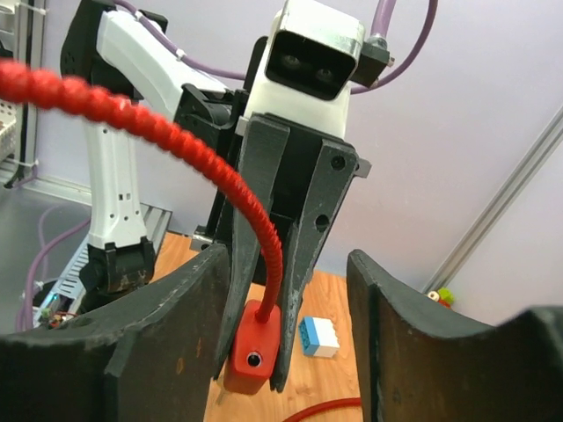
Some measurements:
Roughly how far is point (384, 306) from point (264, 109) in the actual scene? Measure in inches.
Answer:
About 5.5 in.
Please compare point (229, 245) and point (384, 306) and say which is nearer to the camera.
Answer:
Point (384, 306).
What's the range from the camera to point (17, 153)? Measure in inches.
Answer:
About 29.7 in.
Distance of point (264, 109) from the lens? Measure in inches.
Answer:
About 7.9 in.
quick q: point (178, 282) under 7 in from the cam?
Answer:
Yes.
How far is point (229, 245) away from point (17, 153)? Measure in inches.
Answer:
About 29.1 in.
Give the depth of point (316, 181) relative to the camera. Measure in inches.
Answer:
About 7.5 in.
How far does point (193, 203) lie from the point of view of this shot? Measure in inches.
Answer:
About 34.1 in.
